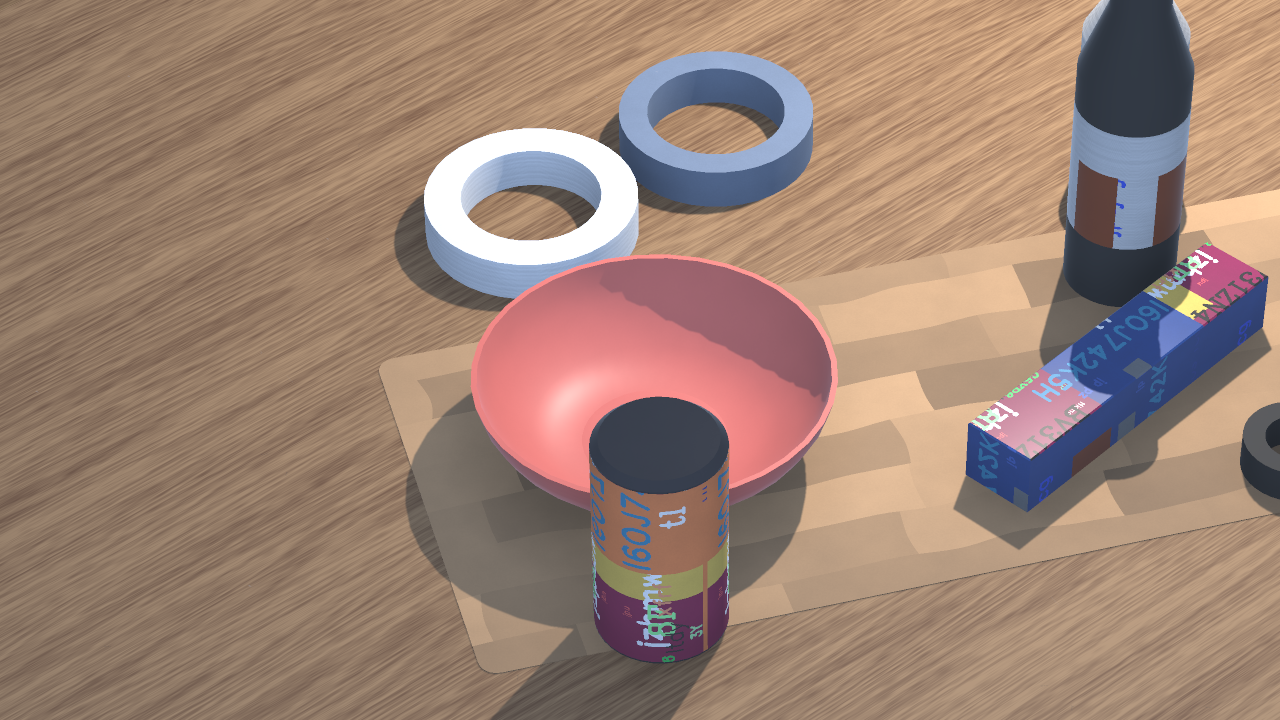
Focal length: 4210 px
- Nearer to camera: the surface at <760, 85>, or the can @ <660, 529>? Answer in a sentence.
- The can @ <660, 529> is nearer.
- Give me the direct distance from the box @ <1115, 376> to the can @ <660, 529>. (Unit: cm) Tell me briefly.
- 29 centimeters
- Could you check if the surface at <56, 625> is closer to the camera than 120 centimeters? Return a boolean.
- False
